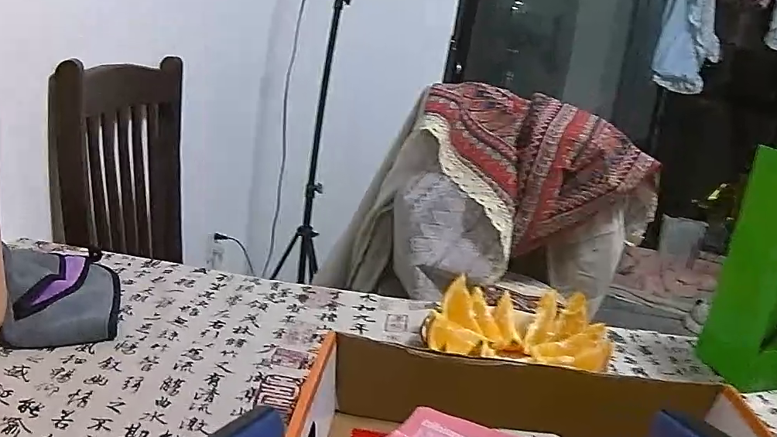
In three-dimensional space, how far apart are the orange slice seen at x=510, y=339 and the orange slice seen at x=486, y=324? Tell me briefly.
Close to 29 mm.

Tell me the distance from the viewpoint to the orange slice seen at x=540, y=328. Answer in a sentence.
The depth is 581 mm.

